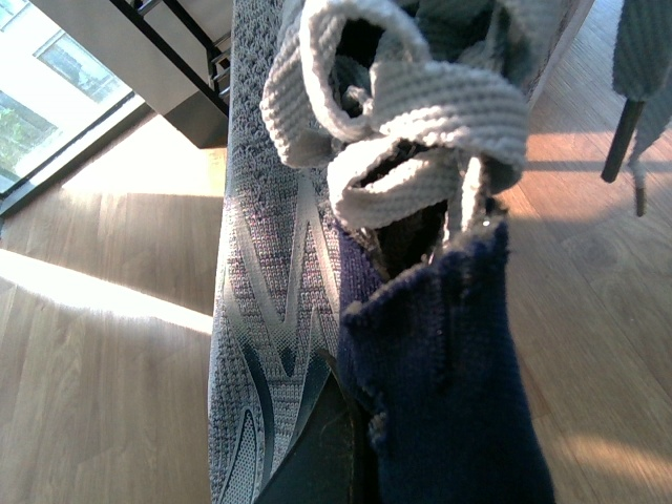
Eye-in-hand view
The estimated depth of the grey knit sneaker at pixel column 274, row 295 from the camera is 0.13 m.
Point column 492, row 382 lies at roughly 0.06 m from the camera.
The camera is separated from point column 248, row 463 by 0.12 m.
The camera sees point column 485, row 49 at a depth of 0.06 m.
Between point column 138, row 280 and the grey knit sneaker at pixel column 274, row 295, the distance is 0.99 m.
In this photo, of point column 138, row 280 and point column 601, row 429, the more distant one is point column 138, row 280.
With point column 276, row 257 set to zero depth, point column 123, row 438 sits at 0.61 m.
